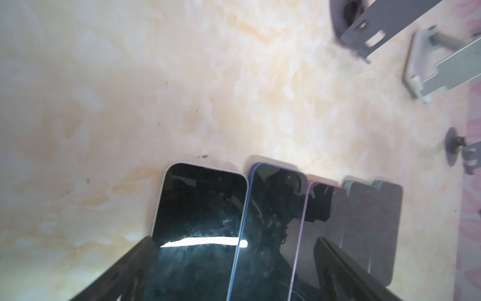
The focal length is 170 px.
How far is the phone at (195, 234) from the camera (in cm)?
14.0
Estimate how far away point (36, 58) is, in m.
0.100
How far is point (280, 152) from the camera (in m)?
0.179
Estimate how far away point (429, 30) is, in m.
0.299
